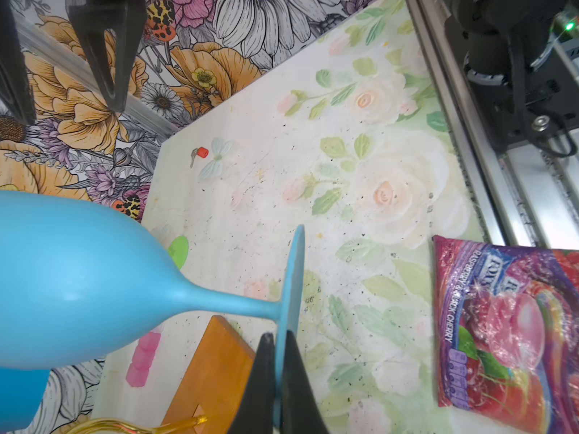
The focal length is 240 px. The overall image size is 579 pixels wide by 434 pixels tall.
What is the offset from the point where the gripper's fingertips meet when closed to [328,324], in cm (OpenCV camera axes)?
(5.0, 7.2, 20.0)

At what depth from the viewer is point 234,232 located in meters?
0.441

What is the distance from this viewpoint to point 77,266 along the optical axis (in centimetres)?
8.5

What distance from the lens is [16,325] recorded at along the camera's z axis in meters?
0.080

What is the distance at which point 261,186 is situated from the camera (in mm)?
440

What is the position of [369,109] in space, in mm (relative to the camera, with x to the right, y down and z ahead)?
(118, -151, 364)

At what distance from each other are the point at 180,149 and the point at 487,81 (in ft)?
2.160

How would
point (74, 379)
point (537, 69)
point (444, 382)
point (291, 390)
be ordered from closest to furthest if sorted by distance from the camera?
1. point (291, 390)
2. point (444, 382)
3. point (537, 69)
4. point (74, 379)

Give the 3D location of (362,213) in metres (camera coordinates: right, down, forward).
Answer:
(0.093, -0.004, 0.317)

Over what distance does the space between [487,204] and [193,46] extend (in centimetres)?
65.9

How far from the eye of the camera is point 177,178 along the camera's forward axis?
62.5cm

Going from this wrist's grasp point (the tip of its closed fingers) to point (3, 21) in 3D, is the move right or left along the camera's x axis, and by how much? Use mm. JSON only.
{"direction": "left", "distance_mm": 153}

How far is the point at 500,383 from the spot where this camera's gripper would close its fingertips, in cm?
19.5

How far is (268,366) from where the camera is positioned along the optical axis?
0.253 feet

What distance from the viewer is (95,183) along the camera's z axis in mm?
608

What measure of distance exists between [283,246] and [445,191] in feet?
0.704

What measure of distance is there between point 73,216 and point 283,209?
310 mm

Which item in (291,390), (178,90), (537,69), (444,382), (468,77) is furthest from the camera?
(178,90)

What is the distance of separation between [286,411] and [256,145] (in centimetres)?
46.8

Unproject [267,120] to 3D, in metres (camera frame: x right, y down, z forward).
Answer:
(-0.046, -0.185, 0.493)

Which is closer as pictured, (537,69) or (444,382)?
(444,382)

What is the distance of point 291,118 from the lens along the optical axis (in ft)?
1.487

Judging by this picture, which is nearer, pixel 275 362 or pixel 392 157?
pixel 275 362

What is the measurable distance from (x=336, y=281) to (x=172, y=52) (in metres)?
0.646

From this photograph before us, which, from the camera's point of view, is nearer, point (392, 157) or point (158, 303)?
point (158, 303)

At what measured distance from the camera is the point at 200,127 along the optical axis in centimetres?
64.8

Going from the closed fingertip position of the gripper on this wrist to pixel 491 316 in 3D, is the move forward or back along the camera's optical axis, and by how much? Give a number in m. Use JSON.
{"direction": "forward", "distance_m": 0.107}
